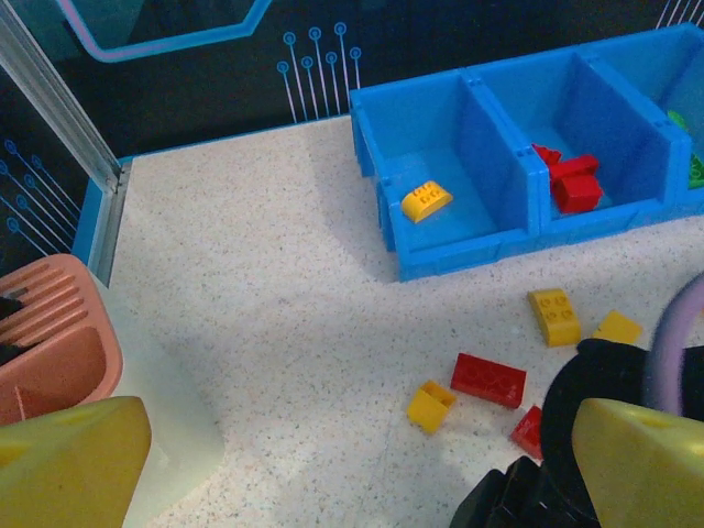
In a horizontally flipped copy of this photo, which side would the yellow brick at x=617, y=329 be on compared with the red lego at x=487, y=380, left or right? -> left
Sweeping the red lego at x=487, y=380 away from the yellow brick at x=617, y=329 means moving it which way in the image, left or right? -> left
